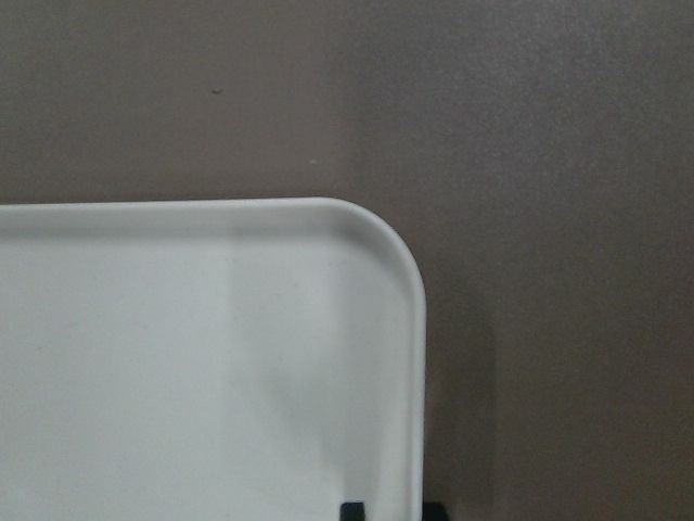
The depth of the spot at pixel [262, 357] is 172 millimetres.
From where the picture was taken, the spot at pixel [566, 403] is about 147 millimetres away.
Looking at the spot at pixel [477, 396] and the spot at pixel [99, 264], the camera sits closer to the spot at pixel [477, 396].
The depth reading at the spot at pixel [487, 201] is 158 millimetres.
